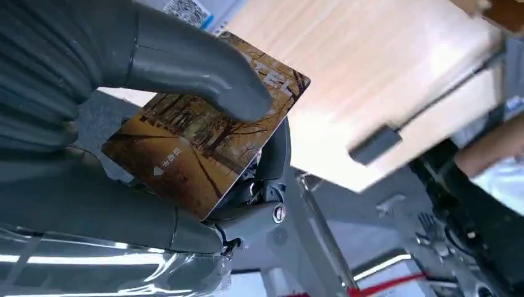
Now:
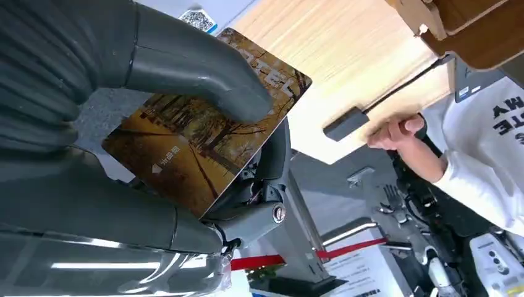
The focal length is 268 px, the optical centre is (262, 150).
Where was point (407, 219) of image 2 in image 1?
[449, 251]
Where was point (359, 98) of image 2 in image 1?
[390, 113]
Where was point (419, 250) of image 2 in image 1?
[469, 288]
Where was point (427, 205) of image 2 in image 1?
[471, 235]
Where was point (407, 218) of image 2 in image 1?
[449, 250]
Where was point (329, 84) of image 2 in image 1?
[353, 98]
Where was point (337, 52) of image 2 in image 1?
[360, 60]
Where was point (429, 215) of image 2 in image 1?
[475, 246]
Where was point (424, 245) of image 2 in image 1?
[473, 282]
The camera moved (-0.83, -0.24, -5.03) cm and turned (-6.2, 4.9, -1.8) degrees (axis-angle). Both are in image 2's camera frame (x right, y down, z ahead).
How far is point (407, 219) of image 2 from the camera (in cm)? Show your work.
Match in image 1: (449, 251)
Lens distortion: small
Corrected for the turn = (449, 251) rotated by (6.2, -4.9, 1.8) degrees = (409, 220)
Shift in x = 409 - 407 = 2 px, too small to triangulate
Estimated depth: about 184.9 cm
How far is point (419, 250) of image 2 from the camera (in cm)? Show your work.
Match in image 1: (469, 288)
Lens distortion: small
Corrected for the turn = (469, 288) rotated by (6.2, -4.9, 1.8) degrees = (423, 252)
Shift in x = 423 - 419 = 4 px, too small to triangulate
Estimated depth: about 170.7 cm
